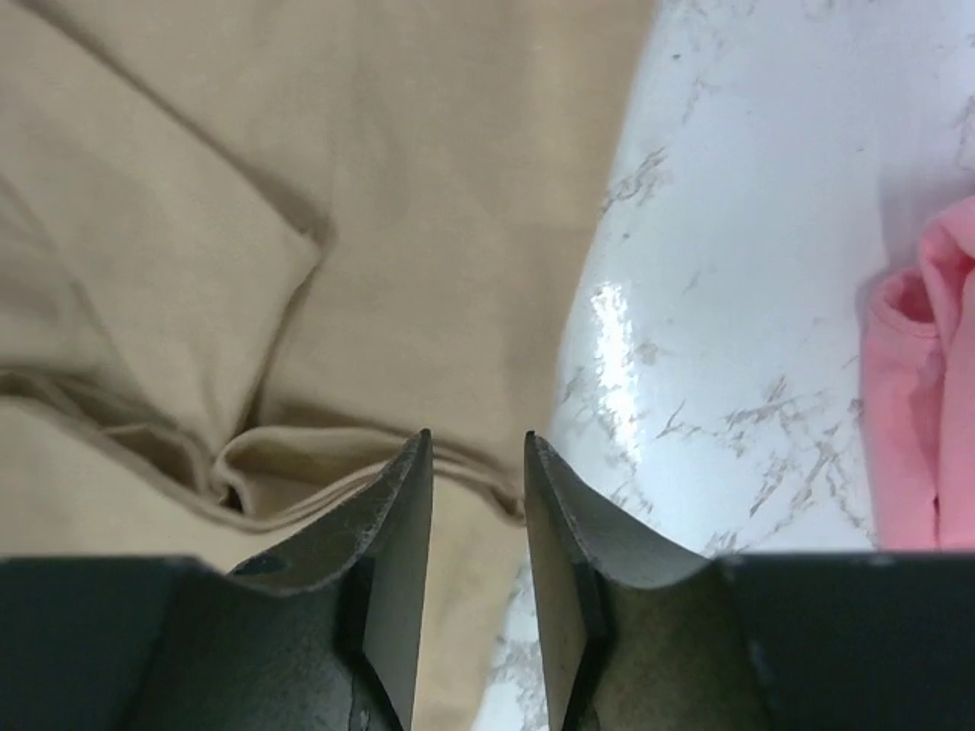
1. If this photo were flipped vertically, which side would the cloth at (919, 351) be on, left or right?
Right.
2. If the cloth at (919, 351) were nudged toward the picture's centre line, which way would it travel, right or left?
Left.
